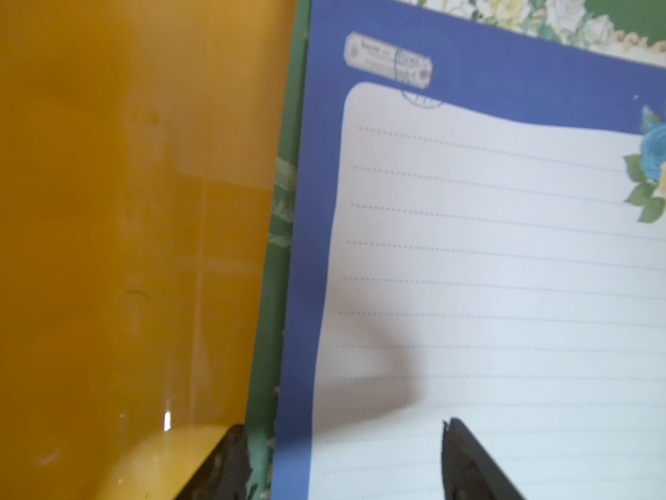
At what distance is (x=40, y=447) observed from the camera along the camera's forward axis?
9.6 centimetres

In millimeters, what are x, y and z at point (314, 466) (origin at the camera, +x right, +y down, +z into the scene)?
(-5, 59, 103)

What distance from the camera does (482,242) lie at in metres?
0.099

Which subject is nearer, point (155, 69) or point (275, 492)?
point (155, 69)

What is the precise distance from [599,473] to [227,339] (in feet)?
0.442

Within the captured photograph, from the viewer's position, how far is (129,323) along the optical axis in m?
0.093

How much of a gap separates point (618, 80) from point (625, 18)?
0.016m

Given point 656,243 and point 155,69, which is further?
point 656,243

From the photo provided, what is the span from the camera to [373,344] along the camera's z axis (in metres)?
0.099

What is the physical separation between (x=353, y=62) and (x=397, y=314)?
64 millimetres

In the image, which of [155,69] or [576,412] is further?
[576,412]

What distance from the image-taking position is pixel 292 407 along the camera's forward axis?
0.099 metres

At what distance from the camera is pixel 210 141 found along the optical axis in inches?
3.41

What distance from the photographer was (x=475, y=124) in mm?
92

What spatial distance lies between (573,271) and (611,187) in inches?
1.04

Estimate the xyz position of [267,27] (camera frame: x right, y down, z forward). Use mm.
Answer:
(-16, -51, 83)

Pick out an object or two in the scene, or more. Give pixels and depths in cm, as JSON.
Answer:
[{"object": "blue sheet", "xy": [501, 272], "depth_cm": 10.1}, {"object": "green sheet", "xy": [660, 7], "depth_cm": 9.3}]

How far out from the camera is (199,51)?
82mm
